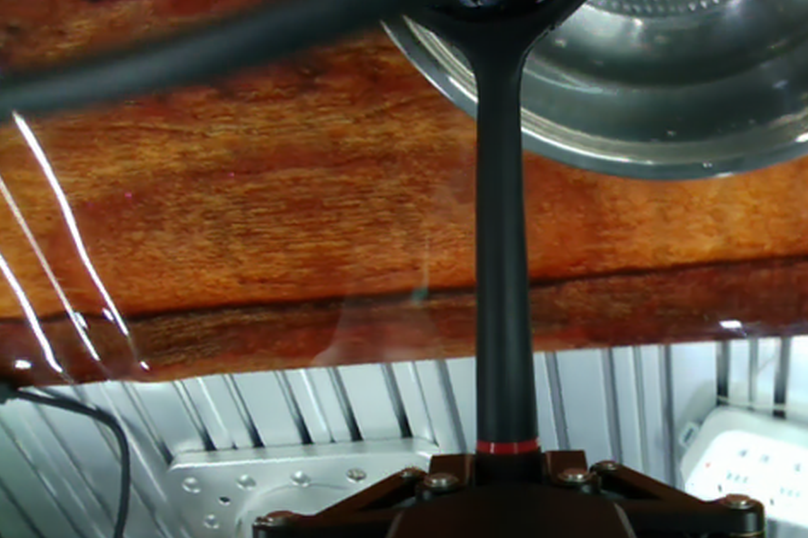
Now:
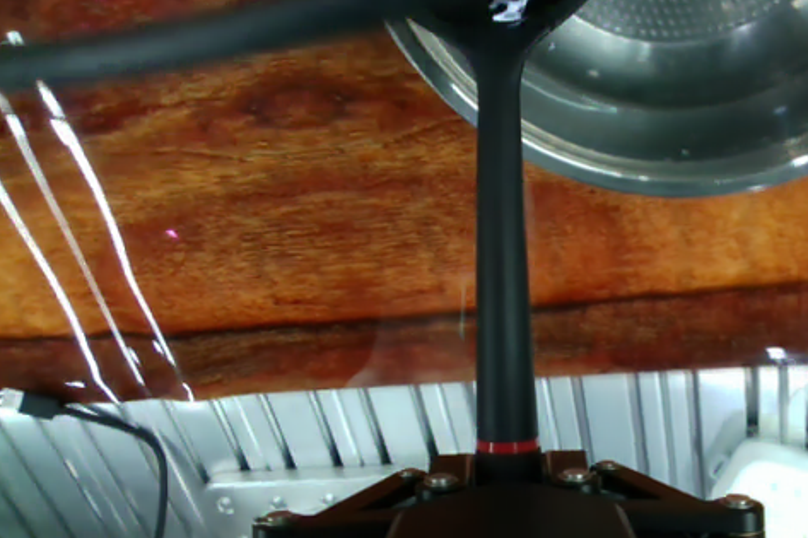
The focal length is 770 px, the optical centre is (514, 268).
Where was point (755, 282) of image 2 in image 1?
[730, 257]
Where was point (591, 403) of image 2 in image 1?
[564, 375]
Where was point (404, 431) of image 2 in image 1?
[375, 407]
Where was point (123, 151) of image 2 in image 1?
[75, 125]
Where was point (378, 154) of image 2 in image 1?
[349, 130]
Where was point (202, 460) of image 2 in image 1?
[165, 440]
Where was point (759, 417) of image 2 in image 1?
[729, 386]
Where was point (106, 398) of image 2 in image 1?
[62, 381]
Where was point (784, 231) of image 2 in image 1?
[760, 208]
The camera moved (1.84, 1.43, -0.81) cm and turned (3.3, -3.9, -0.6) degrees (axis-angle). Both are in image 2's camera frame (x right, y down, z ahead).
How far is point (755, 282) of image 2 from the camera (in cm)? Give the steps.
Same point in image 1: (730, 257)
Lens distortion: small
Corrected for the turn = (730, 257) rotated by (-3.3, 3.9, 0.6) degrees = (788, 304)
Shift in x = 788 - 755 = 33 px
Pixels from centre = 788 - 514 = 274 px
Depth = (focal length * move right - pixels from centre * move ahead) / shift = (770 * 1.84 - 274 * (-0.81)) / 33 = (1416.8 - (-221.94)) / 33 = 1638.74 / 33 = 49.7 cm
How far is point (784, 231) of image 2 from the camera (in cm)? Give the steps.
Same point in image 1: (760, 208)
Lens distortion: small
Corrected for the turn = (760, 208) rotated by (-3.3, 3.9, 0.6) degrees = (819, 254)
Shift in x = 819 - 784 = 35 px
Pixels from centre = 819 - 514 = 305 px
Depth = (focal length * move right - pixels from centre * move ahead) / shift = (770 * 1.84 - 305 * (-0.81)) / 35 = (1416.8 - (-247.05)) / 35 = 1663.85 / 35 = 47.5 cm
